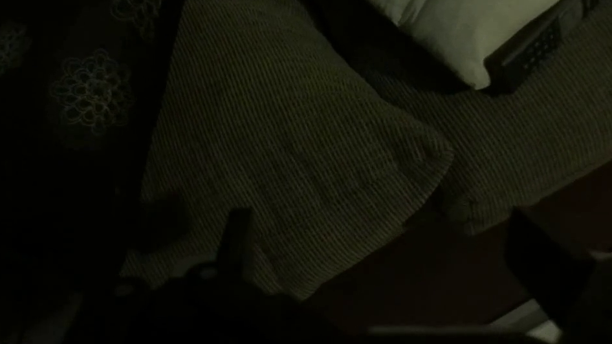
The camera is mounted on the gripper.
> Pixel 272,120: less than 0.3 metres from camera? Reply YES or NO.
NO.
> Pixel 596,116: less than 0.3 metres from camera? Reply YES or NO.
NO.
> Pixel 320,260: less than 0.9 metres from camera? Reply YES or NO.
YES.
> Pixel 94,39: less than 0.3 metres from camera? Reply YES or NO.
NO.
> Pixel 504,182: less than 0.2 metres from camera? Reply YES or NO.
NO.
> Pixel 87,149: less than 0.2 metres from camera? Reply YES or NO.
NO.
